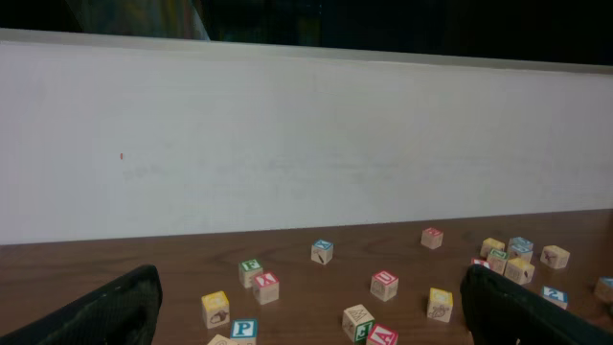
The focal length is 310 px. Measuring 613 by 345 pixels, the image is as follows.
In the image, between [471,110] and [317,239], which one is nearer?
[317,239]

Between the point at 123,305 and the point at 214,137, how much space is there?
21.51 inches

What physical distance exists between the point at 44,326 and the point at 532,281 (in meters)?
0.67

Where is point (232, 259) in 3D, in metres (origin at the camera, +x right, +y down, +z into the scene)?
(-0.139, 0.157, 0.564)

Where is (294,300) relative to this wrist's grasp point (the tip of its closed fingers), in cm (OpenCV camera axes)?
(-2.1, 15.8, 37.1)

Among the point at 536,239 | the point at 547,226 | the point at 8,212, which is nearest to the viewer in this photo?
the point at 8,212

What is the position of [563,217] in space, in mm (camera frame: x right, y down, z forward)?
(666, 116, 805)

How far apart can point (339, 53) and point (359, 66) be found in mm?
48

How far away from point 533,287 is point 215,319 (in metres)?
0.52

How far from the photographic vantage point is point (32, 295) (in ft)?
1.48

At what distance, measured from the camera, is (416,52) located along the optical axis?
67.9 cm

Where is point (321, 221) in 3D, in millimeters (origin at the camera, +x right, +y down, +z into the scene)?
(28, 110, 697)

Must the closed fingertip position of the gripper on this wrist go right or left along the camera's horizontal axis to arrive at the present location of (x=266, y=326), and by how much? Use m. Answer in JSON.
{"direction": "left", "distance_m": 0.056}

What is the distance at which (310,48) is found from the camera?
1.963 feet

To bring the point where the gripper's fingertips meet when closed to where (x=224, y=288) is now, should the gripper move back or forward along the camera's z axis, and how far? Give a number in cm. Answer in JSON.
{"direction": "forward", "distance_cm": 39.0}

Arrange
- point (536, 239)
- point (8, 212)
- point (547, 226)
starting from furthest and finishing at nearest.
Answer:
point (547, 226), point (536, 239), point (8, 212)

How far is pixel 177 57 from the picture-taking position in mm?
546

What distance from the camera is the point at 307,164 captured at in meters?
0.65

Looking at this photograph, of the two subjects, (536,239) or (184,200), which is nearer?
(184,200)

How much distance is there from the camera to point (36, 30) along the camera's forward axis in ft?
1.68

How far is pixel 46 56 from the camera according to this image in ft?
1.66

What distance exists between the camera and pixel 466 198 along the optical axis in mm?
762

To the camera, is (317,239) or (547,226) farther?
(547,226)

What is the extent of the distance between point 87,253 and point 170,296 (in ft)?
0.72

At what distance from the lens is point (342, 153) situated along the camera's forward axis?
661 mm

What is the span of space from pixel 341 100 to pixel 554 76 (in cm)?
51.7

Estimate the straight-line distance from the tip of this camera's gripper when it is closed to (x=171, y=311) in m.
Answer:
0.42
